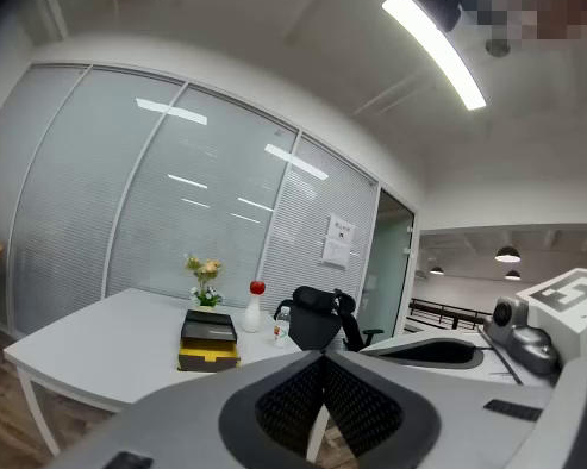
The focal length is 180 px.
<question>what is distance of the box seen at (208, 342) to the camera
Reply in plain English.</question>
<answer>The distance from the camera to the box seen at (208, 342) is 23.1 in.</answer>
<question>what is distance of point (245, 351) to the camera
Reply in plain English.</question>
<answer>The distance from the camera to point (245, 351) is 25.1 in.</answer>
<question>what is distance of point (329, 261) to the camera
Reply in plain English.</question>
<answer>The distance from the camera to point (329, 261) is 66.2 in.</answer>
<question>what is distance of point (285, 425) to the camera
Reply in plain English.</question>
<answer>The distance from the camera to point (285, 425) is 2.1 in.</answer>
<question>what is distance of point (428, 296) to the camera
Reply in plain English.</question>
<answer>The distance from the camera to point (428, 296) is 142.1 in.</answer>
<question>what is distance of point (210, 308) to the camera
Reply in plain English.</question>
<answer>The distance from the camera to point (210, 308) is 35.8 in.</answer>
